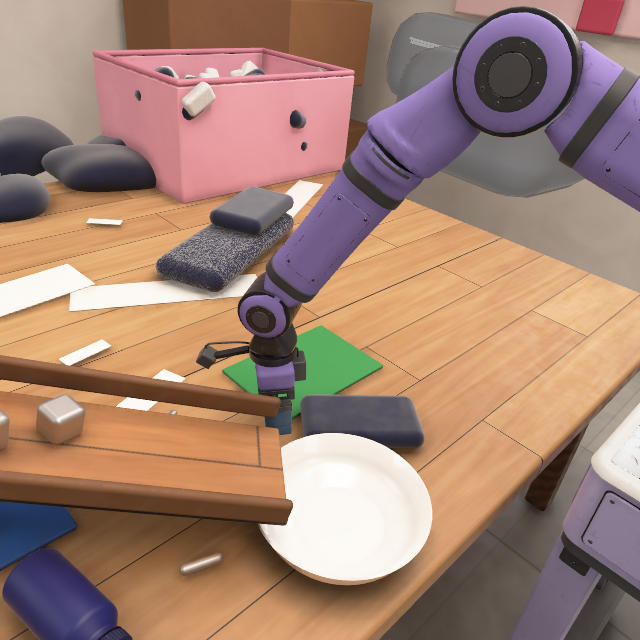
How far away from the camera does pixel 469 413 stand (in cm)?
100.3

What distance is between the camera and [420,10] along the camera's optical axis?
325.0cm

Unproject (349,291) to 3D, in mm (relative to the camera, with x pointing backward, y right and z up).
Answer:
(-1344, 71, 69)

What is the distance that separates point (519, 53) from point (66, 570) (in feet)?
2.287

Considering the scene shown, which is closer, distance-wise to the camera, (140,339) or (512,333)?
(140,339)

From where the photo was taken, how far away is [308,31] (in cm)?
296.8

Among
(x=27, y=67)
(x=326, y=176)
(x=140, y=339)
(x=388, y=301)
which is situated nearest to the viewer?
(x=140, y=339)

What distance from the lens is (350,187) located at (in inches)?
24.50

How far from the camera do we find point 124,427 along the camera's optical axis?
2.343 feet

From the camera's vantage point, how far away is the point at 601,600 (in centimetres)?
130.8

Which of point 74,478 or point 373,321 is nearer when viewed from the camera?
point 74,478

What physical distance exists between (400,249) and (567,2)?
1920 millimetres

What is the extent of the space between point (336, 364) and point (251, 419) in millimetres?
219

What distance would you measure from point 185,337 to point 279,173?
0.984m

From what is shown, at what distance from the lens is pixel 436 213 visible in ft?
6.058

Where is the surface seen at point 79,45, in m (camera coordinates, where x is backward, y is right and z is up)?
(-2.650, -1.147, 1.309)

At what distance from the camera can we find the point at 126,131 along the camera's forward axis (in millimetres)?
1823

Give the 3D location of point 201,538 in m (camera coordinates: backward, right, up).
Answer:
(-0.739, -0.158, -0.290)

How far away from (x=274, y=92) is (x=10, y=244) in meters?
0.906

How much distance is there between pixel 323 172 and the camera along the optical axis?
208.2 cm

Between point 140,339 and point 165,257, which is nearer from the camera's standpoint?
point 140,339

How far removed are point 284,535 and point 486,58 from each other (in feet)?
1.987

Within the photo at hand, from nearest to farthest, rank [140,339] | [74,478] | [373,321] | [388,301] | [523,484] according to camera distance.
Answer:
1. [74,478]
2. [523,484]
3. [140,339]
4. [373,321]
5. [388,301]
